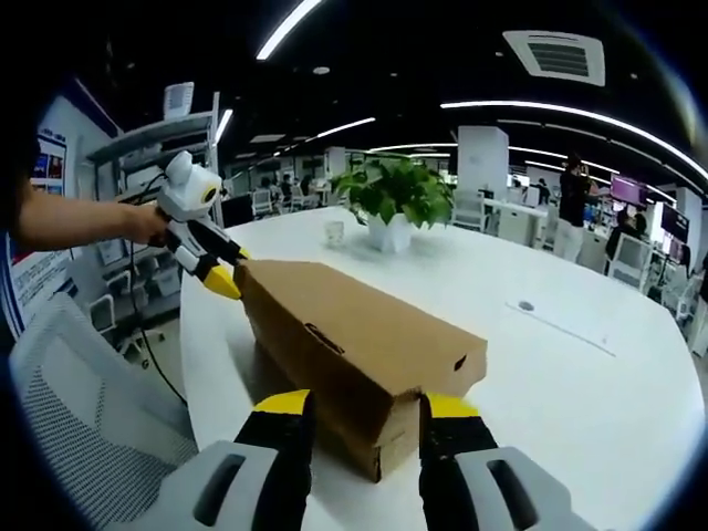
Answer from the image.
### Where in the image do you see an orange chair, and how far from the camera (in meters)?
orange chair not visible

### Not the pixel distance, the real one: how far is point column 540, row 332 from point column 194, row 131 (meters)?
2.822 m

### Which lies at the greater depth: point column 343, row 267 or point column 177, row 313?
point column 177, row 313

